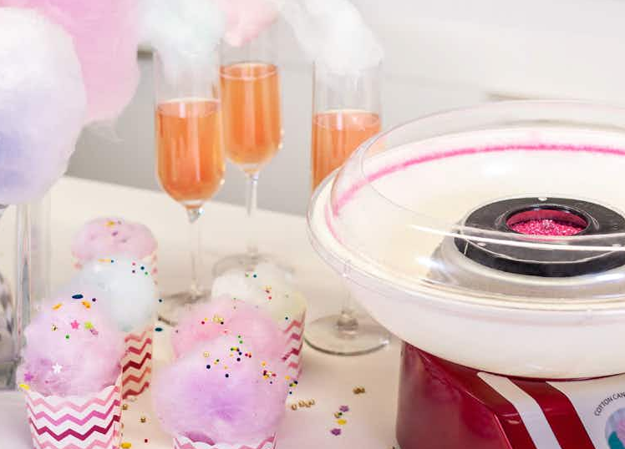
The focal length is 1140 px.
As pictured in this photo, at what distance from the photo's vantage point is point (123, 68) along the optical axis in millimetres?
1211

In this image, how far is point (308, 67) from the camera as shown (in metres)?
2.12

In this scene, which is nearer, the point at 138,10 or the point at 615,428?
the point at 615,428

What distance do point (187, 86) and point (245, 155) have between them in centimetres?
17

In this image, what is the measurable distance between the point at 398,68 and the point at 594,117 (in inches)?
34.2

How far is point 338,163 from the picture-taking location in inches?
53.1

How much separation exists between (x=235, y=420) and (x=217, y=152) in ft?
1.57

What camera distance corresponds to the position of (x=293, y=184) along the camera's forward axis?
7.46ft

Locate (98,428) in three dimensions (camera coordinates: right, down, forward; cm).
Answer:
(-21, 20, 110)

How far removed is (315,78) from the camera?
1.35 metres

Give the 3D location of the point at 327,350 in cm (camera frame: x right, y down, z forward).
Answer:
(2, 15, 132)

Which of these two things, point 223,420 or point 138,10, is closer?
point 223,420

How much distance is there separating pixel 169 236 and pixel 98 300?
513 mm

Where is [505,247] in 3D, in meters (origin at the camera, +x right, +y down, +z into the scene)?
(0.16, 0.02, 0.97)

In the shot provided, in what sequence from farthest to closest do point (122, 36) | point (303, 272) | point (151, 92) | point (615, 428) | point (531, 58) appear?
point (151, 92) → point (531, 58) → point (303, 272) → point (122, 36) → point (615, 428)

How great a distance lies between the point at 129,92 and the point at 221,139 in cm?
17

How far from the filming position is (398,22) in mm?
2017

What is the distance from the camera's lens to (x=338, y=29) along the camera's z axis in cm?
131

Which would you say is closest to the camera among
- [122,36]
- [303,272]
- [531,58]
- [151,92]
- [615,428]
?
[615,428]

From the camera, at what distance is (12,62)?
0.99 meters

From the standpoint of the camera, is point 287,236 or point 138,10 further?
point 287,236

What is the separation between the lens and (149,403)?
1221mm

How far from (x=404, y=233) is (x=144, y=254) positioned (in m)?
0.42
